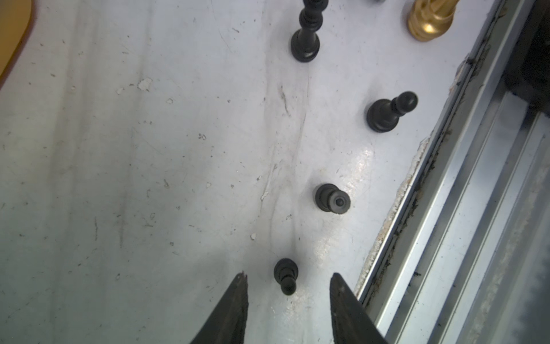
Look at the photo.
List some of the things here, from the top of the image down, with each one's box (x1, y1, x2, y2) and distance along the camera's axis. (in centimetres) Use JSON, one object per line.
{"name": "black chess piece", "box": [290, 0, 328, 62], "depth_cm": 11.9}
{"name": "yellow object", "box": [408, 0, 459, 41], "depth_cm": 12.6}
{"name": "black chess piece", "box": [366, 91, 418, 133], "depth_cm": 12.3}
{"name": "black chess piece", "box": [315, 183, 351, 214], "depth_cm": 11.0}
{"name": "black chess piece", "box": [274, 258, 298, 296], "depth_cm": 11.6}

